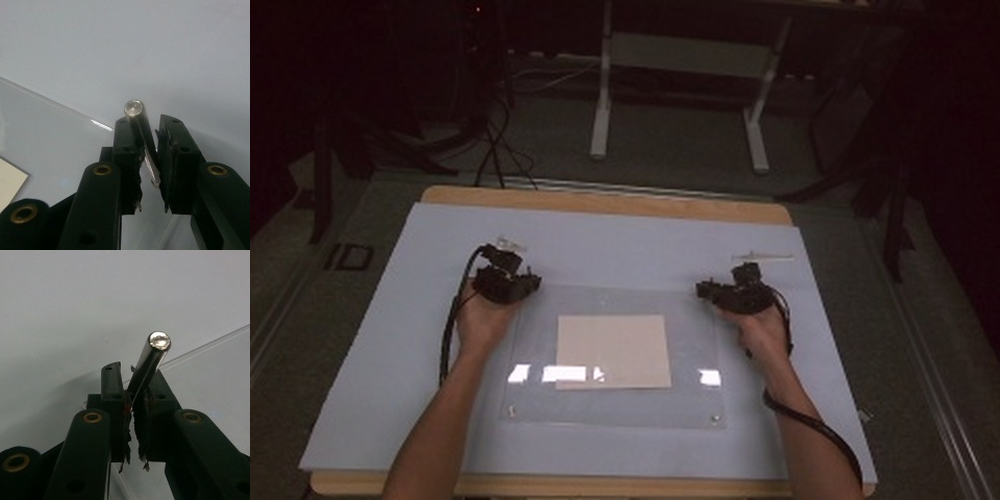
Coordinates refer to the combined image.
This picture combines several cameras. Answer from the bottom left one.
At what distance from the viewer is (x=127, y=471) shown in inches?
3.66

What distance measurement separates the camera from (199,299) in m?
0.17

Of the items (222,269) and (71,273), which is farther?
(222,269)

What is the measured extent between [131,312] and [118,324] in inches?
0.58

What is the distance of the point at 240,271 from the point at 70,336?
152mm

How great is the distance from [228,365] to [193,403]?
3.9 centimetres

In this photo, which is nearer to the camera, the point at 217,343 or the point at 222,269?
the point at 217,343

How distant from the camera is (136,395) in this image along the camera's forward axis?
0.280ft

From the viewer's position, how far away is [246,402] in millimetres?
137

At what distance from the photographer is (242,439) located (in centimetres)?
12.6

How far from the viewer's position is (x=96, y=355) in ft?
0.43

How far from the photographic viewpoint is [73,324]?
0.14 m

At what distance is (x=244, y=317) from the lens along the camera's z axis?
168 millimetres

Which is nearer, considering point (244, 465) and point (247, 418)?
point (244, 465)

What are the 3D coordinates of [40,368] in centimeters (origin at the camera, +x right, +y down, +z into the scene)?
(-4.7, -0.4, 12.0)

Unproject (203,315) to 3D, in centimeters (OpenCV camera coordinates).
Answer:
(5.4, -4.2, 16.2)

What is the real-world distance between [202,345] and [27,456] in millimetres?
126
